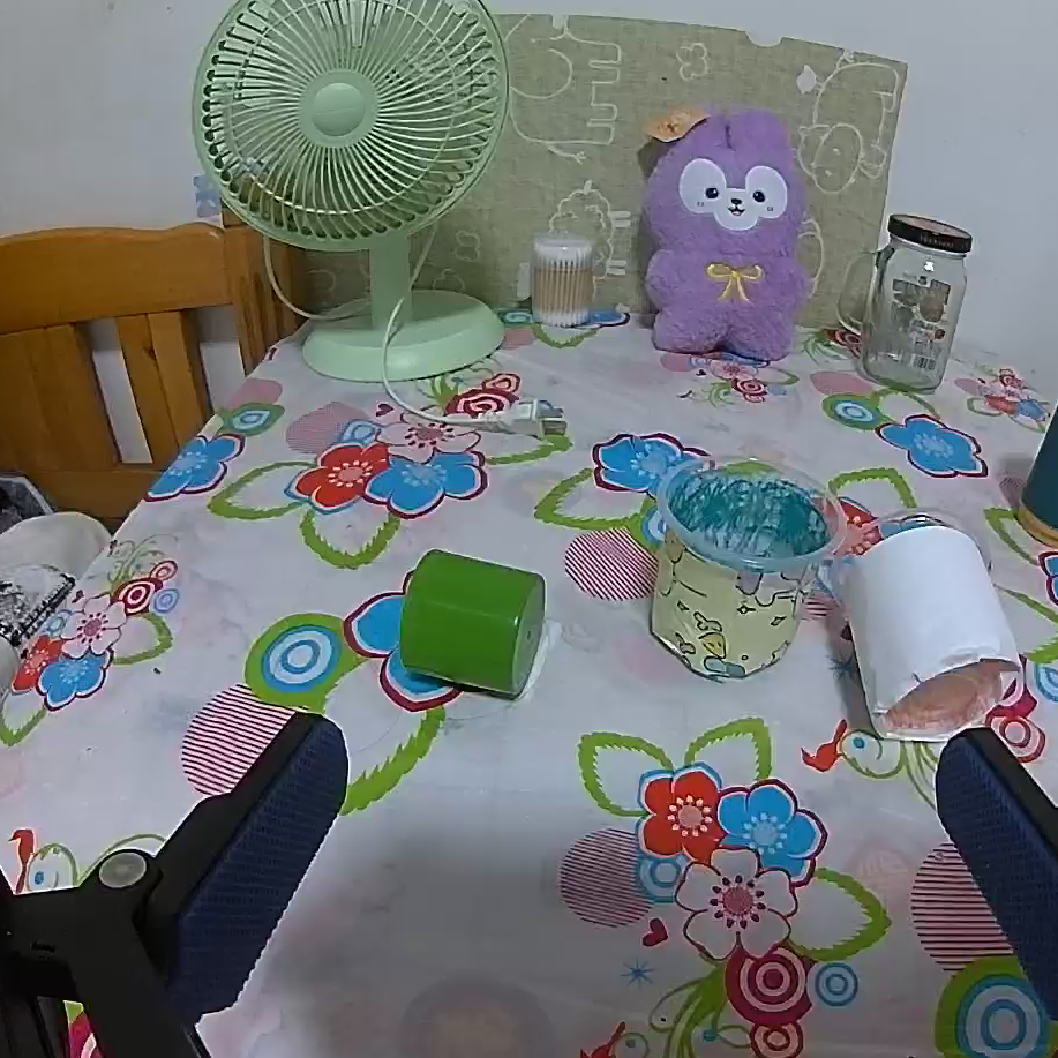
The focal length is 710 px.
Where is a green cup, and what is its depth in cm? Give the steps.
Location: (472, 625)
Opposite edges: (457, 687), (486, 562)
Size in pixels = sqrt((486 - 457)^2 + (687 - 562)^2) = 128 px
True size ≈ 5.1 cm
Distance from the camera = focal length * true size / size in pixels = 710 * 5.1 / 128 = 28.3 cm
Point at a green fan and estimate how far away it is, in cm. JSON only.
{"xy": [354, 164], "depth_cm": 39.3}
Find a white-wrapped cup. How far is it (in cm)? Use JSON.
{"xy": [931, 637], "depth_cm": 25.0}
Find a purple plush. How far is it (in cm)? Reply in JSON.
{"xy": [729, 250], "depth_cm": 55.0}
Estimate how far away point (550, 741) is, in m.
0.269
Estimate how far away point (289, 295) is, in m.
0.597
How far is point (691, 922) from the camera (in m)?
0.209
